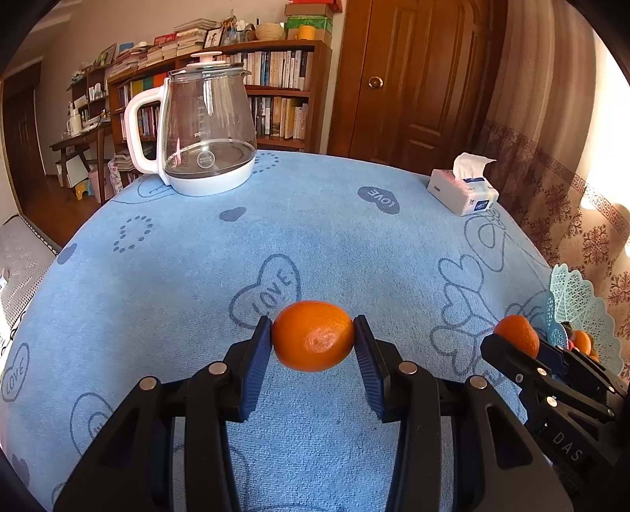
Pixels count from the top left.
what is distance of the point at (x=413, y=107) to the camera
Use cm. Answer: 100.1 cm
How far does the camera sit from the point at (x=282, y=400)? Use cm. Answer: 14.2 cm
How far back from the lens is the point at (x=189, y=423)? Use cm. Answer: 4.9 cm
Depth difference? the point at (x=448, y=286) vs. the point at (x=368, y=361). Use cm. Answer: 14.4 cm
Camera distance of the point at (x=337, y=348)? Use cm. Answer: 10.6 cm
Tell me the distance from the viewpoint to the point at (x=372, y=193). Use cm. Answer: 36.0 cm
